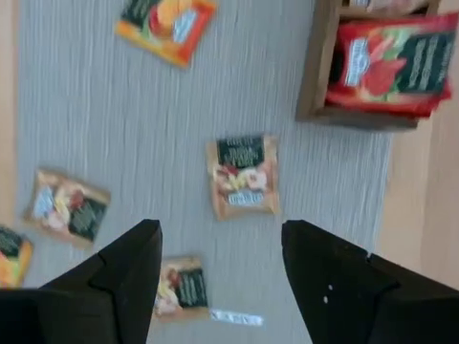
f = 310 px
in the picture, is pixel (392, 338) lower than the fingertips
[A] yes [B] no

A

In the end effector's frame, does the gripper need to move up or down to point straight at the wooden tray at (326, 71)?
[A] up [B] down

A

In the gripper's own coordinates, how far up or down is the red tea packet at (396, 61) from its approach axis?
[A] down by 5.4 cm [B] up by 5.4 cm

B

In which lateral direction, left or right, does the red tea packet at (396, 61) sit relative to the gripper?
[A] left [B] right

B

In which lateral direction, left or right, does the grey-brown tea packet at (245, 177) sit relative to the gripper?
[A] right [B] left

A

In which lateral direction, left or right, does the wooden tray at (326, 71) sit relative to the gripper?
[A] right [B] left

A

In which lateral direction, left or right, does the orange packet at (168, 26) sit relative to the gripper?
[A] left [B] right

A

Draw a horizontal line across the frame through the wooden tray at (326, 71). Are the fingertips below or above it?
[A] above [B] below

B

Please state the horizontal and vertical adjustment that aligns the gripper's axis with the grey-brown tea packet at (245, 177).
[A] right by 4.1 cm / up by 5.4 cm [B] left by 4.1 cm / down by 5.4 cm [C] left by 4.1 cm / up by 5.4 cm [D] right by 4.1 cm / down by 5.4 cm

D

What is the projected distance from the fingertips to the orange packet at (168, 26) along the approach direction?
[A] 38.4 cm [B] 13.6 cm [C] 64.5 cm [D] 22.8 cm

D

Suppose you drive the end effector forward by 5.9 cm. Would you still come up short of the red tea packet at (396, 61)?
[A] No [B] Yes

B

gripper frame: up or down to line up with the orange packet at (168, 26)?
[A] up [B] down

A

